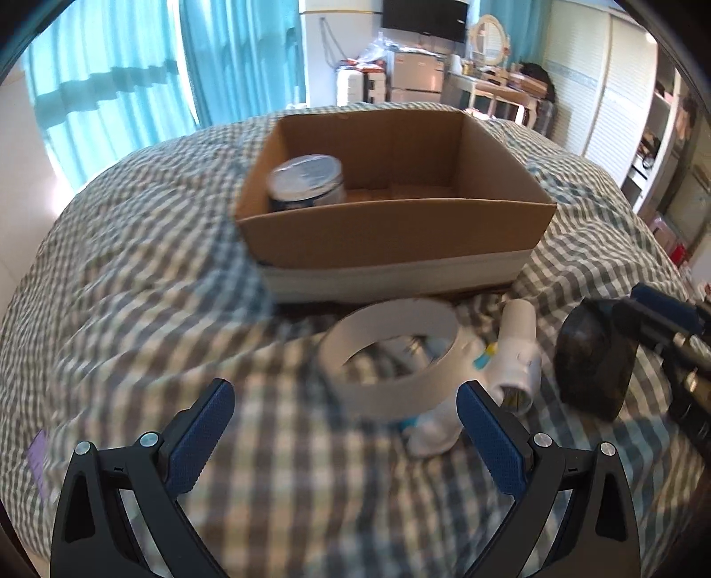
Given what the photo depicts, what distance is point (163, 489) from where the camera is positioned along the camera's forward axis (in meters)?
0.043

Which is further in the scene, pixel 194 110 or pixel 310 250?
pixel 194 110

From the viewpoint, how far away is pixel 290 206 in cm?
19.8

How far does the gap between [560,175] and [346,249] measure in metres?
0.453

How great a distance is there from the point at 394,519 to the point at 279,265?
170 mm

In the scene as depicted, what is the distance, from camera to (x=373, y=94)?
4.695 ft

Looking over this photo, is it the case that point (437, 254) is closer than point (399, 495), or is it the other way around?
point (399, 495)

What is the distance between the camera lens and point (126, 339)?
12.7 centimetres

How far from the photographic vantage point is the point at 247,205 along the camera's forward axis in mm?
162

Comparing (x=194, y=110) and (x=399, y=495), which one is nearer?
(x=399, y=495)

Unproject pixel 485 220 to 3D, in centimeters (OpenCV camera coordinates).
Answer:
(8.8, -5.3, 15.0)

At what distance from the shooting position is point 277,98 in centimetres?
172.5

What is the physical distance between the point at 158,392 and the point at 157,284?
0.338ft

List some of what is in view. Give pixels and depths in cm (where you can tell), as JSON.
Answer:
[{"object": "open cardboard box", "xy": [391, 231], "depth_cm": 15.5}, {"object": "blue-and-white can", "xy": [307, 182], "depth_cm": 20.0}, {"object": "wide white tape ring", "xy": [391, 356]}]

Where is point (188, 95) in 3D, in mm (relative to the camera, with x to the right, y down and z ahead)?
(-1204, -1609, 1374)

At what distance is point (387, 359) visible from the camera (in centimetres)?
20.0

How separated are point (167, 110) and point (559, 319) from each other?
2000 millimetres

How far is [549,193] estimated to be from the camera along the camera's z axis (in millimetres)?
301
